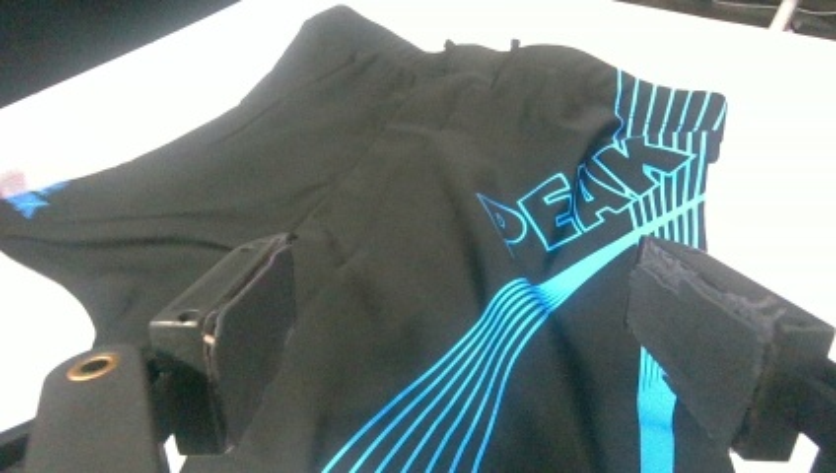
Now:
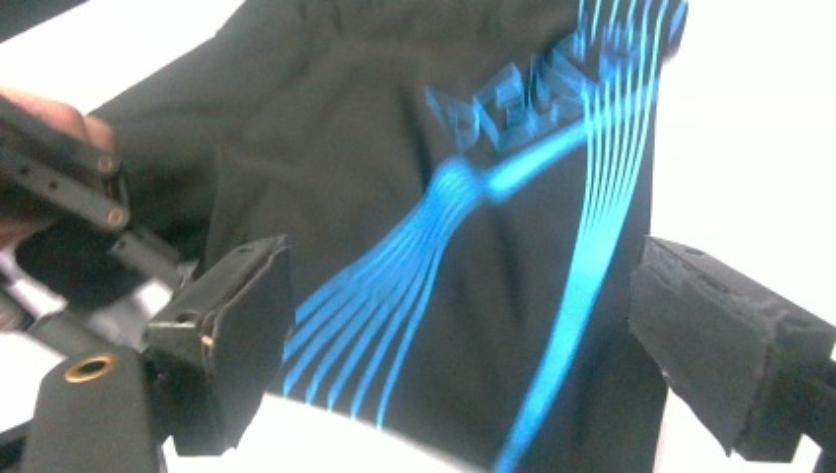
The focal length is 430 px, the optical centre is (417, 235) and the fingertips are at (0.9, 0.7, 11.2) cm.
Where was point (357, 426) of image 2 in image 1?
out of view
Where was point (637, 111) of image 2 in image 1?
[685, 211]
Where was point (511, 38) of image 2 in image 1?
[553, 136]
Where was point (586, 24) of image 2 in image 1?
[623, 127]
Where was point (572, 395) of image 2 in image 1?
out of view
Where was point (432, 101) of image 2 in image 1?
[480, 201]
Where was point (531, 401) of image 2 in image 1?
out of view
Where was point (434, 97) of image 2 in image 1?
[482, 197]
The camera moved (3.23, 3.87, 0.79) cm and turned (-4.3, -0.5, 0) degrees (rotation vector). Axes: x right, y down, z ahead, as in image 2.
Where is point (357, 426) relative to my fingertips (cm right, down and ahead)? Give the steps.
Match in image 1: out of view, so can't triangulate
Estimated depth: about 15.9 cm
Right of the camera = (x - centre x) * depth / focal length = (357 - 417) * 15.9 / 430 = -2.2 cm
Down from the camera = (y - centre y) * depth / focal length = (426 - 235) * 15.9 / 430 = 7.1 cm
Offset = (right, down, depth) - fingertips = (-2.2, 7.1, 15.9) - (0.9, 0.7, 11.2) = (-3.1, 6.4, 4.7) cm
Between the fingers? no
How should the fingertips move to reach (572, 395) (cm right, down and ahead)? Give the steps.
Match in image 1: out of view, so can't triangulate
Estimated depth: about 15.1 cm
Right of the camera = (x - centre x) * depth / focal length = (572 - 417) * 15.1 / 430 = 5.4 cm
Down from the camera = (y - centre y) * depth / focal length = (395 - 235) * 15.1 / 430 = 5.6 cm
Offset = (right, down, depth) - fingertips = (5.4, 5.6, 15.1) - (0.9, 0.7, 11.2) = (4.5, 4.9, 3.9) cm
Between the fingers? no
